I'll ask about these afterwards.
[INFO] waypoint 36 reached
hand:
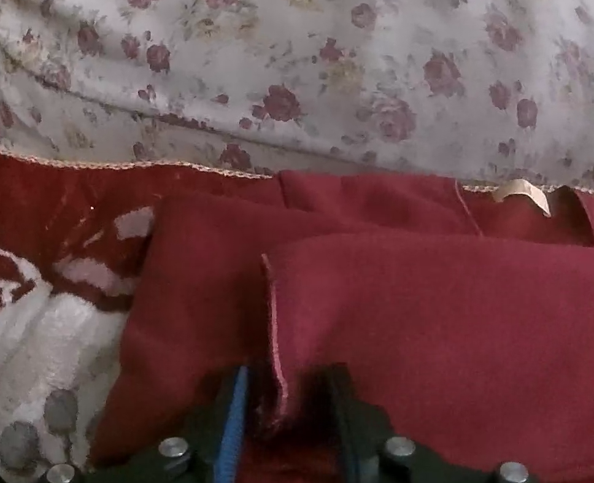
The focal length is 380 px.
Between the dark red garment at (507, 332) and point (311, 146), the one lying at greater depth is point (311, 146).
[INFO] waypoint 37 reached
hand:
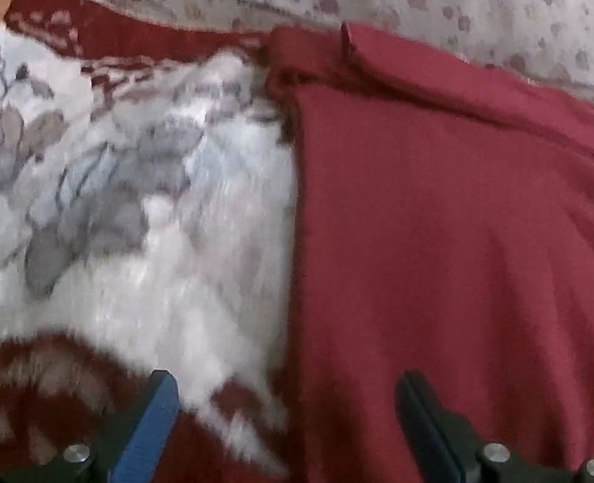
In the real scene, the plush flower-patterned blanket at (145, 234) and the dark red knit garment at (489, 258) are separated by 17.4 cm, point to point.
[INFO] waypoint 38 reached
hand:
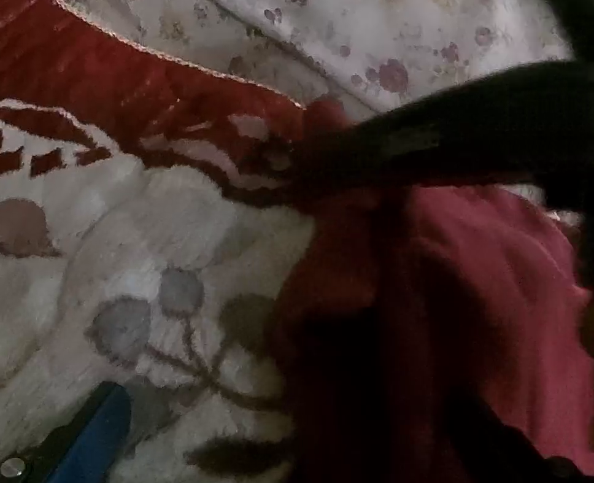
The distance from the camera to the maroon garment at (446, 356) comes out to 10.3 cm.
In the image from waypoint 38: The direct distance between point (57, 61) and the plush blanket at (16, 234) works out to 15.4 cm.
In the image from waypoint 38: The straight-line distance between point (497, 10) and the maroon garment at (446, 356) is 27.7 cm.
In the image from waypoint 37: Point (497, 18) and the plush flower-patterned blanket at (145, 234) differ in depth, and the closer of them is the plush flower-patterned blanket at (145, 234).
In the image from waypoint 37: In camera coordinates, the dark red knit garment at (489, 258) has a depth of 17.5 cm.
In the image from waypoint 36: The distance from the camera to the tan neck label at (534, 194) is 21.6 cm.
